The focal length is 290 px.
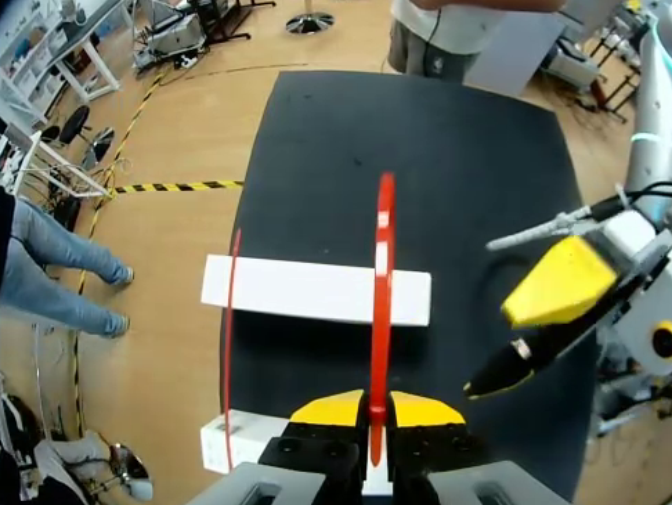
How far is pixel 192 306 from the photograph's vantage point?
1236 millimetres

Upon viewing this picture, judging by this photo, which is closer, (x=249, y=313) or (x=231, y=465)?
(x=231, y=465)

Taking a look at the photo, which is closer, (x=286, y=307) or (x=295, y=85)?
(x=286, y=307)

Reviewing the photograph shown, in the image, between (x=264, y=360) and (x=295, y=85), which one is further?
(x=295, y=85)

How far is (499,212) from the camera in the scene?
1.514ft

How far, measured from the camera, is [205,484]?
99.7 cm

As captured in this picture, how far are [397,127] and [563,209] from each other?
376mm

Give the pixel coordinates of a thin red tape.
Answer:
(383,273)

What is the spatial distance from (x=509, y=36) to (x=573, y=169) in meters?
1.215

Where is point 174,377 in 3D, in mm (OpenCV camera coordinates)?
(-791, 566, 1154)

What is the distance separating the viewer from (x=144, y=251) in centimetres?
132.9

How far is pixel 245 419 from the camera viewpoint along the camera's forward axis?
35.8 cm

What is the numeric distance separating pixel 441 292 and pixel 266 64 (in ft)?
6.257

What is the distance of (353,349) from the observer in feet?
1.369

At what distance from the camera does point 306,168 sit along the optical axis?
50.0cm

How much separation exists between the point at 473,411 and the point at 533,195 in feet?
1.362

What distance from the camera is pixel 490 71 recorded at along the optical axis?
1369 millimetres

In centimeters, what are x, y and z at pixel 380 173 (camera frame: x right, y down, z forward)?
(7.5, -13.7, 49.0)
